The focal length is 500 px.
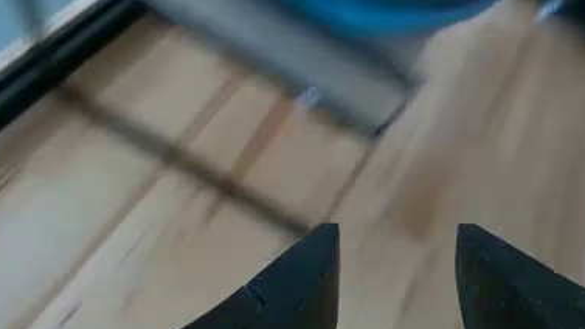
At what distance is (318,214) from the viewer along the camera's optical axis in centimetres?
35.3

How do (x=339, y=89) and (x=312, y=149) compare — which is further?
(x=312, y=149)

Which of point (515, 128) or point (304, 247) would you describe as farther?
point (515, 128)

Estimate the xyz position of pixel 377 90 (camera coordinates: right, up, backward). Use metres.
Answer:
(0.038, 0.033, -0.220)

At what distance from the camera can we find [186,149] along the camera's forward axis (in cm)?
35.7

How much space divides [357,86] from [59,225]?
0.662ft

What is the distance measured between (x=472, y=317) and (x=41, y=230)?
0.28 meters

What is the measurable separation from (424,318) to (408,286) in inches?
0.93

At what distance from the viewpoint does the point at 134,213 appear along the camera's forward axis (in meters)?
0.33

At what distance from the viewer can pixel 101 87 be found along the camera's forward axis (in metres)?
0.37

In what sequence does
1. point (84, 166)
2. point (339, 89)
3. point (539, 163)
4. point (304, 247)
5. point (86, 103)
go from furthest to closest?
1. point (539, 163)
2. point (86, 103)
3. point (84, 166)
4. point (339, 89)
5. point (304, 247)

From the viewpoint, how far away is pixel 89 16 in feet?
1.23

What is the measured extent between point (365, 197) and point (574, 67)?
0.32 m

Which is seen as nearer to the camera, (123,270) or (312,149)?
(123,270)

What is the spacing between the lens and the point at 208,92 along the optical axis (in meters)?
0.39

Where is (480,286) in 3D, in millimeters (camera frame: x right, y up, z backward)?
(33, -22, -86)

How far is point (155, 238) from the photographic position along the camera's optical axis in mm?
322

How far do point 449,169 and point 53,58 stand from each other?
29.8cm

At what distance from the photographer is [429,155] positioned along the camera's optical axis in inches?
15.77

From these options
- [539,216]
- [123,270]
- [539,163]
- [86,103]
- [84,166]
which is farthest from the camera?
[539,163]

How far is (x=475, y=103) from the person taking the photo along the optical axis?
1.457 ft

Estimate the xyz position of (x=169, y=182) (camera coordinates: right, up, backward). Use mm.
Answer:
(-79, -12, -343)

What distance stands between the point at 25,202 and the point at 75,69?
103 millimetres
